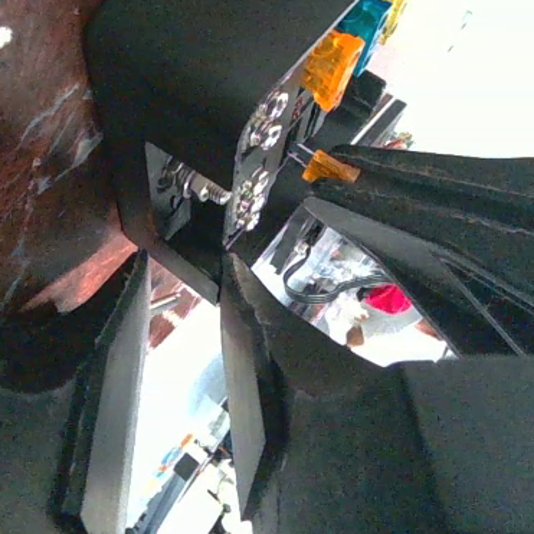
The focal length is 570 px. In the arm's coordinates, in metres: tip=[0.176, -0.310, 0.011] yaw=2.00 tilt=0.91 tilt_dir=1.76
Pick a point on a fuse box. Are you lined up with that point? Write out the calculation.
Fuse box: at (184, 59)
Where the gripper would land if lowered straight down: (162, 258)
Gap right in the image ≈ 0.005 m
Gap up in the image ≈ 0.075 m
Image right, in the arm's axes = (cos(yaw), sin(yaw)) = (cos(2.00), sin(2.00)) = (-0.416, 0.909)
Image up, in the arm's axes = (-sin(yaw), cos(yaw)) = (-0.909, -0.416)
Move = gap right × image right + gap up × image up = 0.005 × (-0.416, 0.909) + 0.075 × (-0.909, -0.416) = (-0.070, -0.027) m
Target = tip + move = (0.176, -0.310) + (-0.070, -0.027) = (0.106, -0.337) m
Length of the move = √((-0.070)² + (-0.027)²) = 0.075 m
Lined up (within 0.02 m)? 0.075 ≥ 0.02, so no
